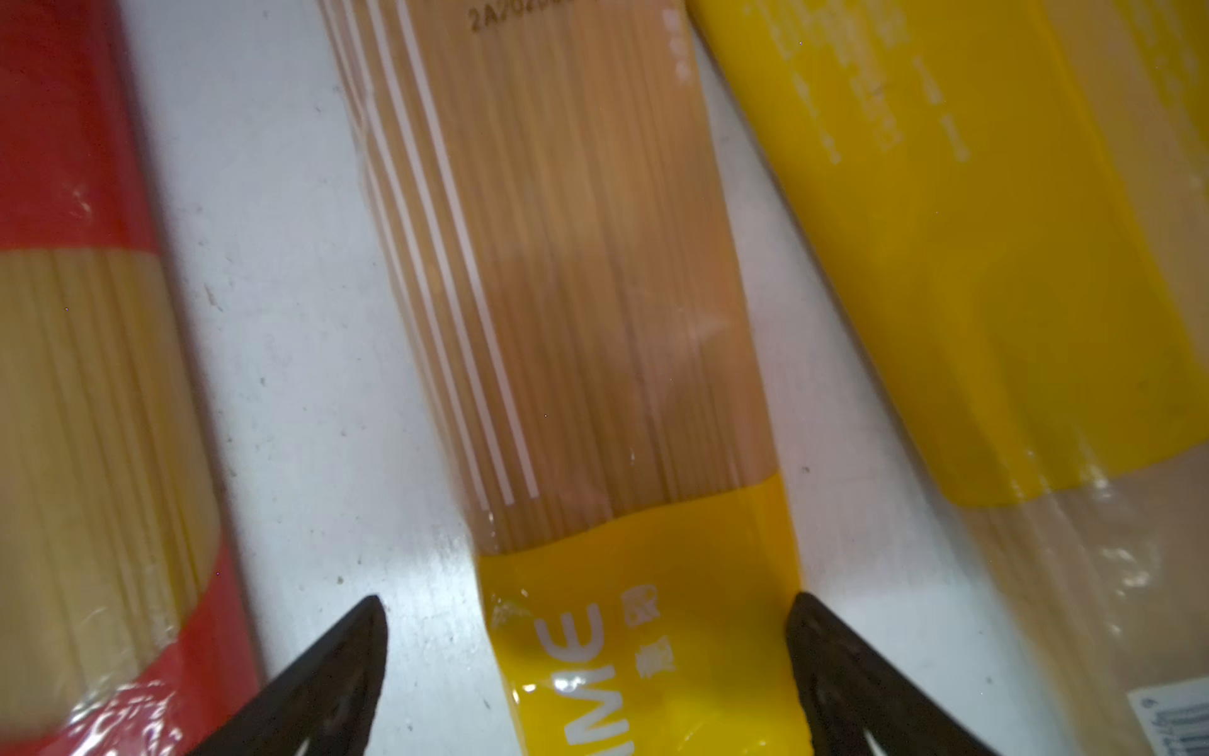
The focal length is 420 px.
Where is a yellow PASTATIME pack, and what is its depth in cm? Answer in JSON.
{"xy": [635, 618], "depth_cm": 9.4}
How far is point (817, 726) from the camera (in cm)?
8.5
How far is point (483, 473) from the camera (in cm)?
10.1
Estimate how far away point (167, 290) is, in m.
0.122
